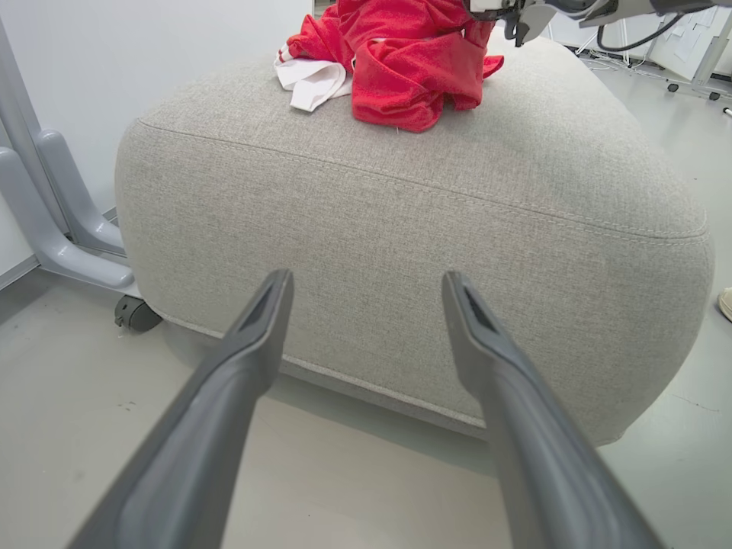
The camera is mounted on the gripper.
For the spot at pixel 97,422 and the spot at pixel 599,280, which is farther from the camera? I'd go with the spot at pixel 97,422.
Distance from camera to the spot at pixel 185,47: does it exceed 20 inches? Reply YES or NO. YES
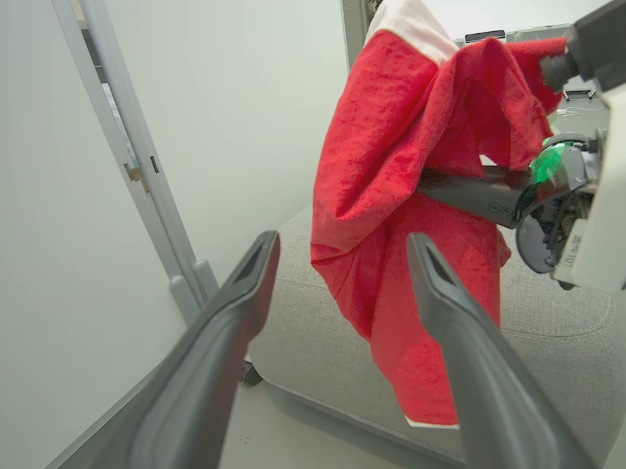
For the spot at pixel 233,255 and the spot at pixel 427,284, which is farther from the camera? I'd go with the spot at pixel 233,255.
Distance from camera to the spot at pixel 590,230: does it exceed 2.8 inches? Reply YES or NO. YES
